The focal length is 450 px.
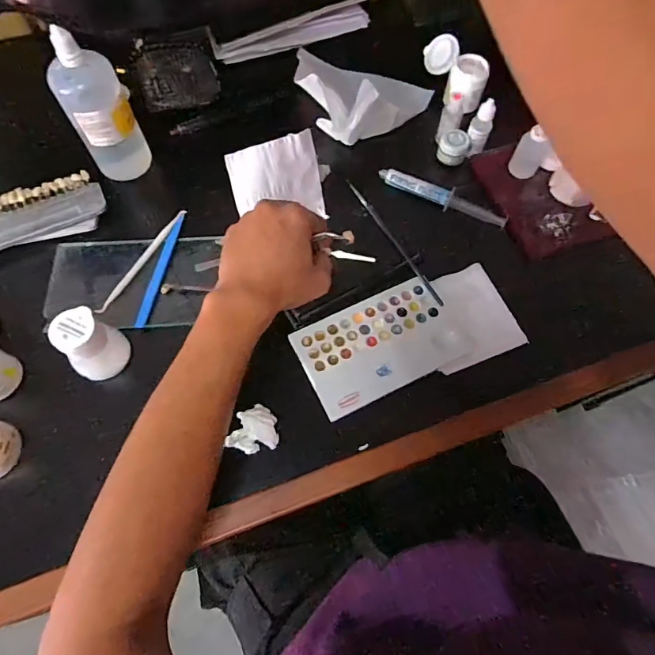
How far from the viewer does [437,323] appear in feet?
1.423

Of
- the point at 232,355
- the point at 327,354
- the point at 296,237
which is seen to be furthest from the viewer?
the point at 327,354

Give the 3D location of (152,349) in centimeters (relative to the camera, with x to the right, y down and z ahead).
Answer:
(-17.3, 2.1, 43.9)

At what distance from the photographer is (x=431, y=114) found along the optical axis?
0.524 m

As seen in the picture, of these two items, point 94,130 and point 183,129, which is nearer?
point 94,130

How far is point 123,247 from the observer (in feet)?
1.590

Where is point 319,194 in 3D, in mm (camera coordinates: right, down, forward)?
(-9, -144, 481)

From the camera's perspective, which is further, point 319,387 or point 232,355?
point 319,387

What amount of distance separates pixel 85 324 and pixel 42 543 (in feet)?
0.697

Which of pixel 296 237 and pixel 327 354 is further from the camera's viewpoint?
pixel 327 354

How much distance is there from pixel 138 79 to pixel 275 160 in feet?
0.778

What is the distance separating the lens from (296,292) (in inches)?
14.56

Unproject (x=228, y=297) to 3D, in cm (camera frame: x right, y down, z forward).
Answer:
(-7.5, -2.3, 33.8)

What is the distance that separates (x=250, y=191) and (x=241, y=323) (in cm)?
17.8

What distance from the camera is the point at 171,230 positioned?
47.8 cm

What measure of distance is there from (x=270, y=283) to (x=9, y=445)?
0.846 ft

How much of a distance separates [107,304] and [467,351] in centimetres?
35.4

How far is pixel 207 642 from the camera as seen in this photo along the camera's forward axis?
101.1 cm

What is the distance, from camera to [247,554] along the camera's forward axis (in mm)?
581

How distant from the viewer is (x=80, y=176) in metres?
0.496

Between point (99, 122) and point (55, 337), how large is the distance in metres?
0.220

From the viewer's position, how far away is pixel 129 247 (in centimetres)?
48.5

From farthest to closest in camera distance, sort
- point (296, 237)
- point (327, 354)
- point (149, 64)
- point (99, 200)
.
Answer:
point (149, 64) > point (99, 200) > point (327, 354) > point (296, 237)
